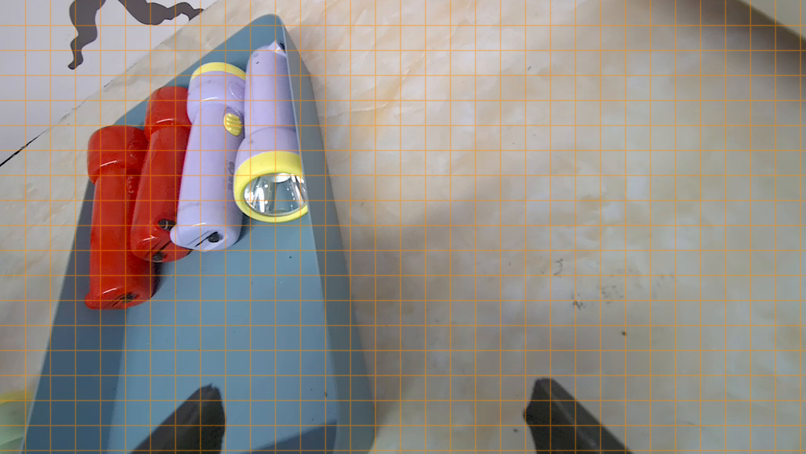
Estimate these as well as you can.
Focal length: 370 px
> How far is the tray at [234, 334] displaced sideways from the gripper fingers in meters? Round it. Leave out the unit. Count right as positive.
-0.08
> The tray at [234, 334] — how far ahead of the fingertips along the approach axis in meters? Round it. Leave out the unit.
0.09
